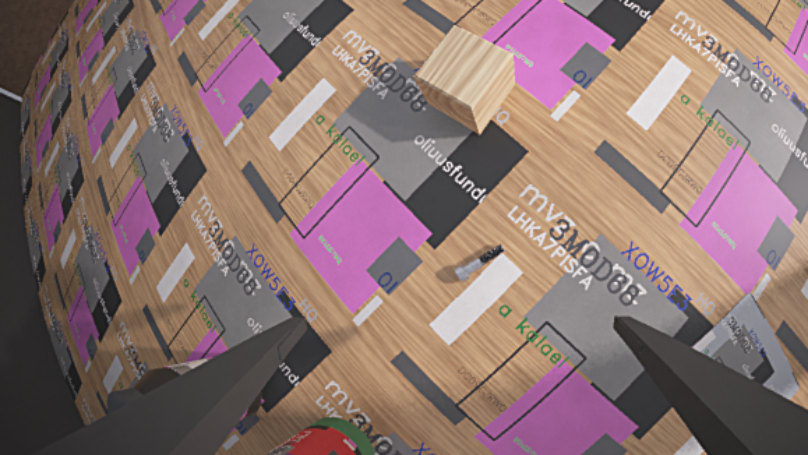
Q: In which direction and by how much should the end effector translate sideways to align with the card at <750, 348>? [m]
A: 0.168 m to the right.
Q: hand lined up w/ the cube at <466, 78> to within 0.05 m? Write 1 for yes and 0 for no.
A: 0
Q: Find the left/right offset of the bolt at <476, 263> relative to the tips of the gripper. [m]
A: 0.009 m to the right.
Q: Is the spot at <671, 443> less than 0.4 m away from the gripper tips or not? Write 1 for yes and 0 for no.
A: 1
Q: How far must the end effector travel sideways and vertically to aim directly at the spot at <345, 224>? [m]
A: 0.067 m to the left; 0.009 m up.
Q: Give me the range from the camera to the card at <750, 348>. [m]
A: Approximately 0.157 m.
